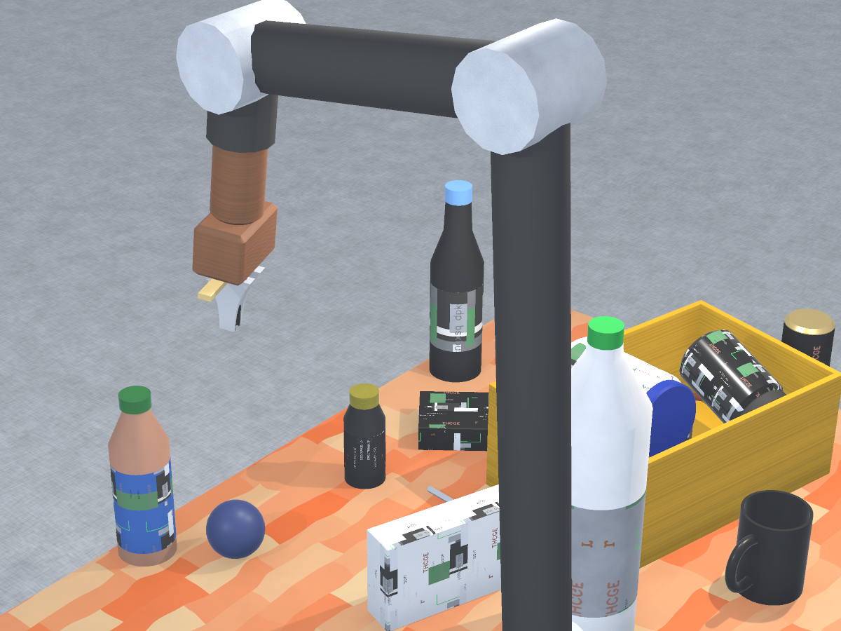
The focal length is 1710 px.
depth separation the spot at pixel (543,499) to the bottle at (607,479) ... 0.19 metres
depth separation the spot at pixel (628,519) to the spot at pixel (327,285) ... 2.15 metres
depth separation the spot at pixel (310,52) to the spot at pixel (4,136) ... 3.10 metres
